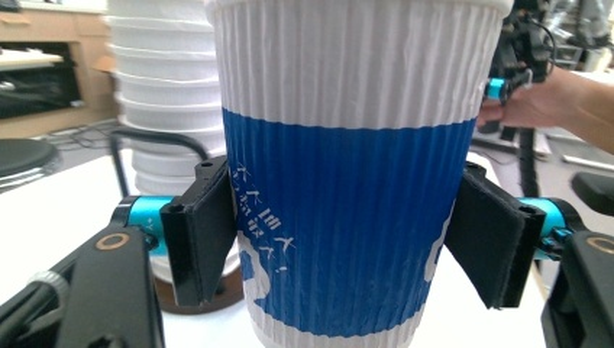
> What's the camera depth reading for the point at (7, 251)?
[A] 26.4 centimetres
[B] 15.3 centimetres
[A] 26.4 centimetres
> depth check: the point at (112, 144) vs the point at (416, 219), which is farther
[A] the point at (112, 144)
[B] the point at (416, 219)
[A] the point at (112, 144)
> quick check: the point at (178, 166) or the point at (446, 287) closer to cam?
[A] the point at (178, 166)
[B] the point at (446, 287)
[A] the point at (178, 166)
